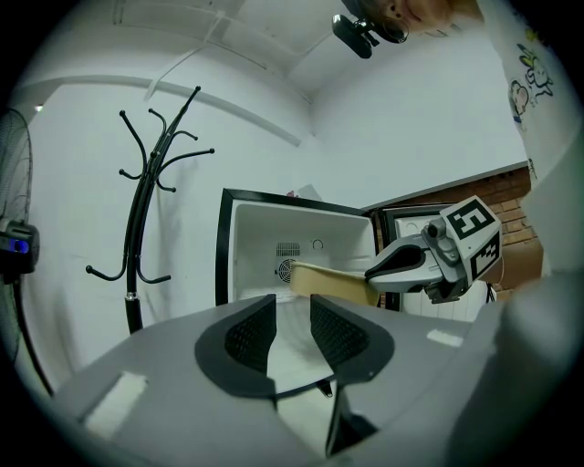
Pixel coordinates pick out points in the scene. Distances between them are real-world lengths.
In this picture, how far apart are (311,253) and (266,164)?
717 mm

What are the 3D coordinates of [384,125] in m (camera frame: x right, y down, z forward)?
(0.658, -0.776, 0.749)

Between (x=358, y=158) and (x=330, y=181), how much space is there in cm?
27.4

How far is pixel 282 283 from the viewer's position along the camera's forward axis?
0.447 m

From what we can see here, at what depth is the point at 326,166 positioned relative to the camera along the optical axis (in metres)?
1.107

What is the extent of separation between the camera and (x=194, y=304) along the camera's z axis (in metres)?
0.484

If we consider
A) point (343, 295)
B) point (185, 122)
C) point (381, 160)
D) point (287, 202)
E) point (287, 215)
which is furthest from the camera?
point (381, 160)

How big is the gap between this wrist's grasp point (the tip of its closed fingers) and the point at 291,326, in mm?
423

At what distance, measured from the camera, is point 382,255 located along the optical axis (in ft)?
0.640

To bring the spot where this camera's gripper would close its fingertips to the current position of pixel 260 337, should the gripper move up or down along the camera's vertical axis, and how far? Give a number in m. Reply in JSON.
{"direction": "down", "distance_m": 0.027}

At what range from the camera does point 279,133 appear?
3.369 feet

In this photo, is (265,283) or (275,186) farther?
(275,186)

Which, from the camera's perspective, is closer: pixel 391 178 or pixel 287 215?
pixel 287 215

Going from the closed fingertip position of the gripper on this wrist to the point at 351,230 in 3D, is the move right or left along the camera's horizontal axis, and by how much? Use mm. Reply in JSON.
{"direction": "right", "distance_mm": 178}

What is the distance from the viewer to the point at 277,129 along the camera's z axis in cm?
99.4

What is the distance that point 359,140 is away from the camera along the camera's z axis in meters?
0.903

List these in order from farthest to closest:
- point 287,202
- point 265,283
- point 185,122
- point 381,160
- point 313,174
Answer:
point 313,174, point 381,160, point 185,122, point 265,283, point 287,202

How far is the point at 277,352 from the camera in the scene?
14.00 inches

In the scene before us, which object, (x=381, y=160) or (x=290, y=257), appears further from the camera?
(x=381, y=160)

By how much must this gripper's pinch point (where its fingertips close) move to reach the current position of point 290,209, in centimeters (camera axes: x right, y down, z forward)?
(-1.6, -10.0, 17.4)

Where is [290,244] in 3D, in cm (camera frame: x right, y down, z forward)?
(-1.3, 4.8, 48.9)

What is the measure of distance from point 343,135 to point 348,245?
107.5cm

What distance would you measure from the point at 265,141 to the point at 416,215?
1046 mm

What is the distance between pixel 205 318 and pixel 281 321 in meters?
0.438

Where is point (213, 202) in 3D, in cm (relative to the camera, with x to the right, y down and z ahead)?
(-40.8, -14.4, 62.8)

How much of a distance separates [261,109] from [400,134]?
105.1cm

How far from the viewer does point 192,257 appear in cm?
52.4
